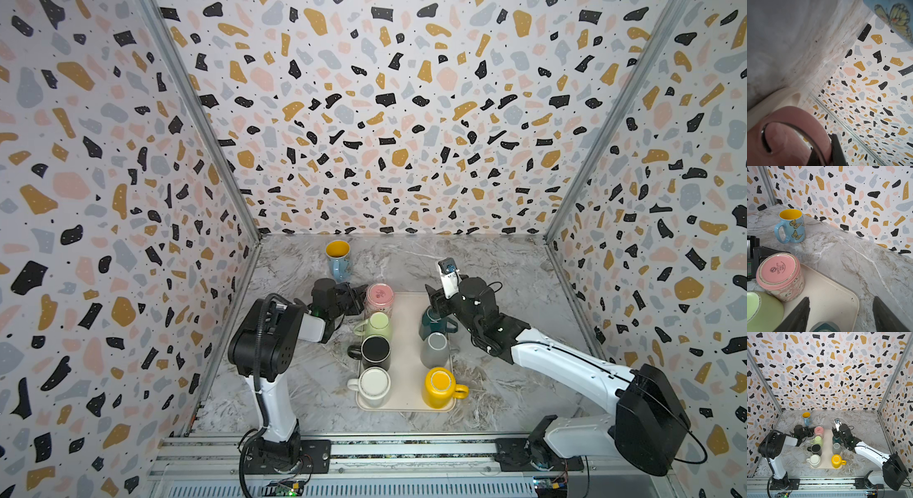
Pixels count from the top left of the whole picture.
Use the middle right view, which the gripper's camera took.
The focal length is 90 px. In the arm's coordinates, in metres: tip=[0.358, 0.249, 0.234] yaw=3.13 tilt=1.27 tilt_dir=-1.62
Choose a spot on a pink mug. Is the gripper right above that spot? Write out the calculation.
Pink mug: pixel (779, 275)
Going straight down, the gripper lands at: (833, 323)
Offset right in the image ≈ -0.124 m
Offset up in the image ≈ 0.077 m
Image right, in the arm's axes = (cos(yaw), sin(yaw)) = (cos(3.13), sin(3.13)) = (-1.000, 0.012)
Image up, in the arm's axes = (-sin(yaw), cos(yaw)) = (-0.012, -1.000)
Move = offset right × image right + offset up × image up = -0.124 × (-1.000, 0.012) + 0.077 × (-0.012, -1.000) = (0.123, -0.078) m
New position = tip + move = (0.358, 0.249) + (0.123, -0.078) = (0.481, 0.171) m
Length of the move = √(0.123² + (-0.078)²) = 0.146 m
Lined up (within 0.02 m)? 0.146 ≥ 0.02, so no
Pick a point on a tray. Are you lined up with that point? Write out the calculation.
Tray: pixel (832, 295)
Going straight down, the gripper lands at: (833, 323)
Offset right in the image ≈ 0.000 m
Offset up in the image ≈ 0.083 m
Image right, in the arm's axes = (cos(yaw), sin(yaw)) = (cos(3.13), sin(3.13)) = (-1.000, 0.012)
Image up, in the arm's axes = (-sin(yaw), cos(yaw)) = (-0.012, -1.000)
Move = offset right × image right + offset up × image up = 0.000 × (-1.000, 0.012) + 0.083 × (-0.012, -1.000) = (-0.001, -0.083) m
New position = tip + move = (0.358, 0.249) + (-0.001, -0.083) = (0.357, 0.166) m
Length of the move = √((-0.001)² + (-0.083)²) = 0.083 m
Lined up (within 0.02 m)? 0.083 ≥ 0.02, so no
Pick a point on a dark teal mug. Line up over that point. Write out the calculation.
Dark teal mug: pixel (825, 327)
Going straight down, the gripper lands at: (833, 323)
Offset right in the image ≈ -0.014 m
Offset up in the image ≈ -0.005 m
Image right, in the arm's axes = (cos(yaw), sin(yaw)) = (cos(3.13), sin(3.13)) = (-1.000, 0.012)
Image up, in the arm's axes = (-sin(yaw), cos(yaw)) = (-0.012, -1.000)
Move = offset right × image right + offset up × image up = -0.014 × (-1.000, 0.012) + (-0.005) × (-0.012, -1.000) = (0.014, 0.005) m
New position = tip + move = (0.358, 0.249) + (0.014, 0.005) = (0.372, 0.254) m
Length of the move = √(0.014² + 0.005²) = 0.015 m
Lined up before the move (within 0.02 m)? 0.015 < 0.02, so yes
